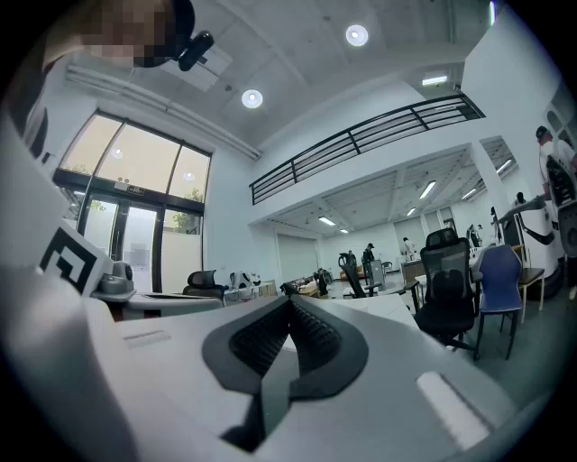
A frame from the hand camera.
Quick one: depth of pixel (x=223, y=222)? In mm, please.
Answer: 3091 mm from the camera.
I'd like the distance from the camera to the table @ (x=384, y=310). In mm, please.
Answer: It's about 627 mm away.
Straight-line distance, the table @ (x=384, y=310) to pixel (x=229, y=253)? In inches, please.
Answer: Estimated: 122.6 in.
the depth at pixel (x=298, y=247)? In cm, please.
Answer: 555.6 cm.
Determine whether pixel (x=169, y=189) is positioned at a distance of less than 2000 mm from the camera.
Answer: nope
